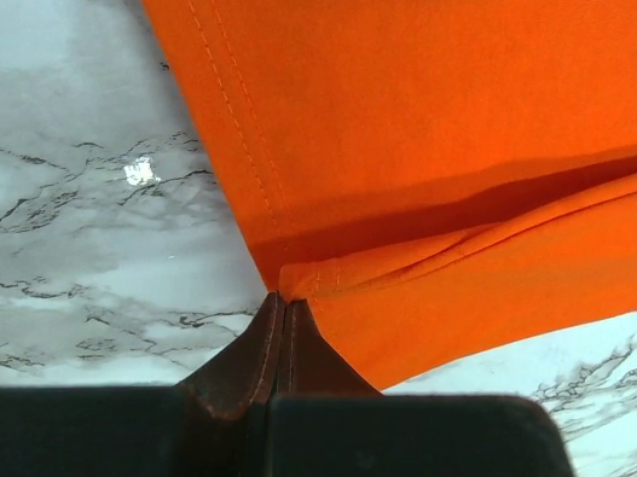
- closest to lens, the point at (528, 208) or the point at (299, 331): point at (299, 331)
- the point at (283, 217) camera depth (inches): 6.5
- depth reading for the point at (546, 57) (inches): 6.1
- the point at (213, 123) distance to camera (inches): 5.6
- the point at (619, 432) depth from viewpoint (inches): 12.4
